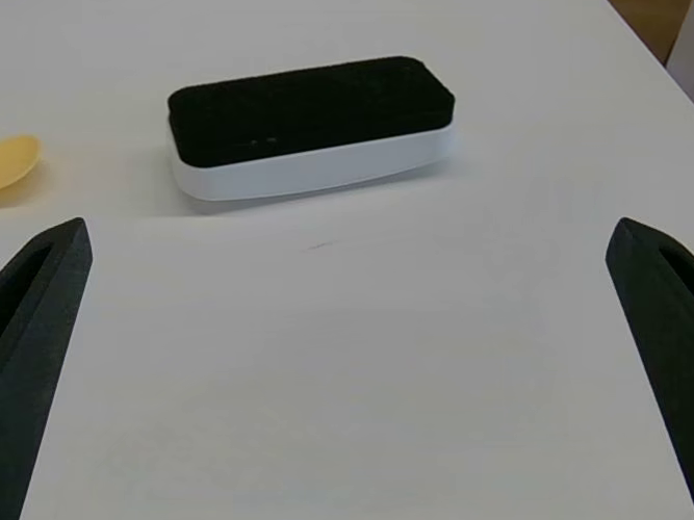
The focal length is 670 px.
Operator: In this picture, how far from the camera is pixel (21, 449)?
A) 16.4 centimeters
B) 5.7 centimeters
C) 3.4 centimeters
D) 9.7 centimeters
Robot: D
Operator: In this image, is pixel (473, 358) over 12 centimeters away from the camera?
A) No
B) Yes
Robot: B
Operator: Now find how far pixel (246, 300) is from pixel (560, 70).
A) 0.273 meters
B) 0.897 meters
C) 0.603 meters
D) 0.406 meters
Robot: A
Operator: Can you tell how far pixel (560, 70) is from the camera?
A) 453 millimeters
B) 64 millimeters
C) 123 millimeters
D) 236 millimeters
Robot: A
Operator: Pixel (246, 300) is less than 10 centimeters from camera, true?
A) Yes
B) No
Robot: B
